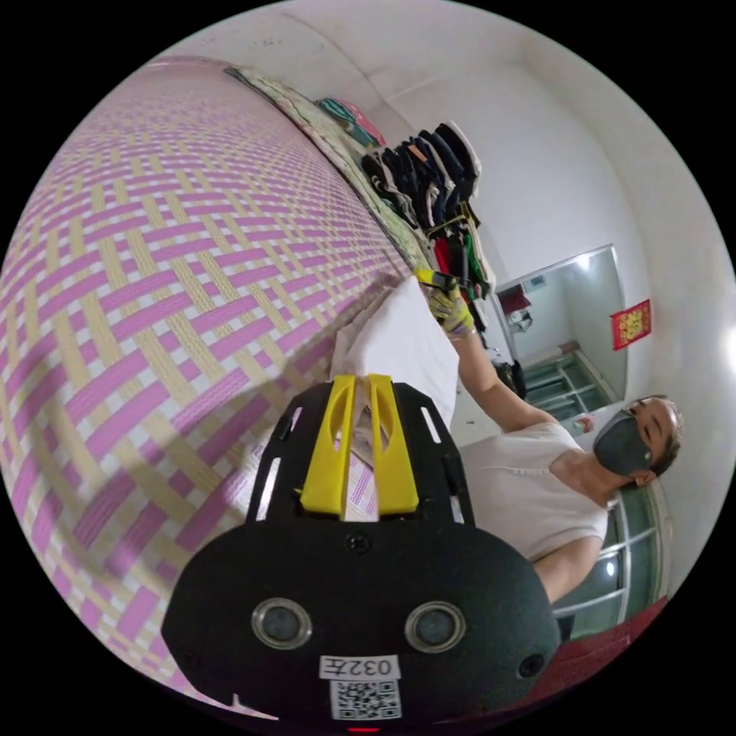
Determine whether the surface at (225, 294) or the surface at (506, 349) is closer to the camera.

the surface at (225, 294)

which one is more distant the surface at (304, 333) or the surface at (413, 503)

the surface at (304, 333)

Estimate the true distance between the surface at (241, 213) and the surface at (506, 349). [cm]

275.8 centimetres

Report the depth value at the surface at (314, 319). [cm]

26.4 centimetres

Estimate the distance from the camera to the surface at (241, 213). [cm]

21.1 centimetres

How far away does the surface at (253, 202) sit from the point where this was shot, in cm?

23.2 centimetres

